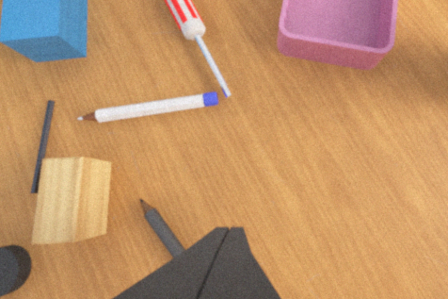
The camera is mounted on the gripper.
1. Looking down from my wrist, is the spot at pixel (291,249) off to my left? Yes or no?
No.
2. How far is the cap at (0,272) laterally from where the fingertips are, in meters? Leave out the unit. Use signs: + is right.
-0.160
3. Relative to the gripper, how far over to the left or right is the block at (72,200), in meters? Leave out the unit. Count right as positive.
-0.102
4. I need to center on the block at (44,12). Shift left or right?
left
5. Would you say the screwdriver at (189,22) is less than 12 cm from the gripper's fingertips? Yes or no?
No.
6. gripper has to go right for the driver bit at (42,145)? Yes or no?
No.
